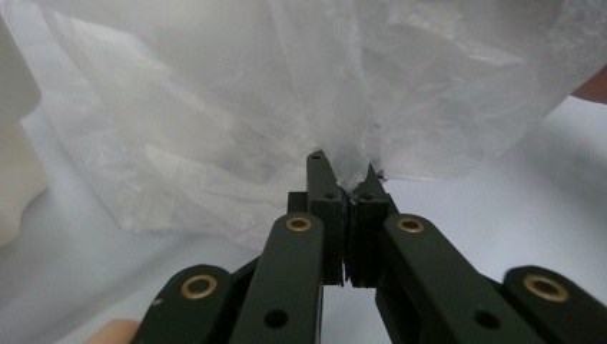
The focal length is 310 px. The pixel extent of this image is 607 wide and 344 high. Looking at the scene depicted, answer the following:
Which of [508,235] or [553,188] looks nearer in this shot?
[508,235]

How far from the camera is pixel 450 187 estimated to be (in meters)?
0.168

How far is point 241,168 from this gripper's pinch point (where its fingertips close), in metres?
0.041

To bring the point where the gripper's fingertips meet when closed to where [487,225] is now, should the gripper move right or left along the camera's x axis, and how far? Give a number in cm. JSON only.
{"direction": "right", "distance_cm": 8.3}

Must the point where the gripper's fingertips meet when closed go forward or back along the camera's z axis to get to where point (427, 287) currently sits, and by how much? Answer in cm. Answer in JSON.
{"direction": "back", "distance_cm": 5.7}

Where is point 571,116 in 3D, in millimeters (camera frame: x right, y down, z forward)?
(207, -43, 238)

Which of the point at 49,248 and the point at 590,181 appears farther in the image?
the point at 590,181

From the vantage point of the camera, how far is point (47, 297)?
99 millimetres

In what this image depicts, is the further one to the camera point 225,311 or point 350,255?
point 350,255

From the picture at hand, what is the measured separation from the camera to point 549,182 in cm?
18.7

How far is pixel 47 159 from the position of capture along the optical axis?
0.128m

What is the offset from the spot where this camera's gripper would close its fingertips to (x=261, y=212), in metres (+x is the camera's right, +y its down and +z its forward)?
(-0.026, 0.013, 0.007)

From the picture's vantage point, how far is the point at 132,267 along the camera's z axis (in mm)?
110

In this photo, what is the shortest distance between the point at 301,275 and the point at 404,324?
1.09 inches

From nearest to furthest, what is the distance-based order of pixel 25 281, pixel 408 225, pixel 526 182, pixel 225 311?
pixel 225 311 < pixel 408 225 < pixel 25 281 < pixel 526 182

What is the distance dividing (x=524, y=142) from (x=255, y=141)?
184 mm

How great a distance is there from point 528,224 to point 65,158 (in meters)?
0.224

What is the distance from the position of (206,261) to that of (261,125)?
0.059m

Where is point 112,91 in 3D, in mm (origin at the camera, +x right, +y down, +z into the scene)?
(-90, -38, 145)

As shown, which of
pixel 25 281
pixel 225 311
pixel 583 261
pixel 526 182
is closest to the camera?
pixel 225 311

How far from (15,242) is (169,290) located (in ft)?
0.297

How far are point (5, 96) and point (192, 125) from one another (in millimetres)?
73

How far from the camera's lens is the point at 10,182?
0.325ft

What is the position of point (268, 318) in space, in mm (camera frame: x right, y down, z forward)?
(-6, 23, 50)

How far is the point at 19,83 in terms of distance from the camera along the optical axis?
2.70 inches

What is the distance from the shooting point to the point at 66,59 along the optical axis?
0.521 feet

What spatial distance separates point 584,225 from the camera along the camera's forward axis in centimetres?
17.1
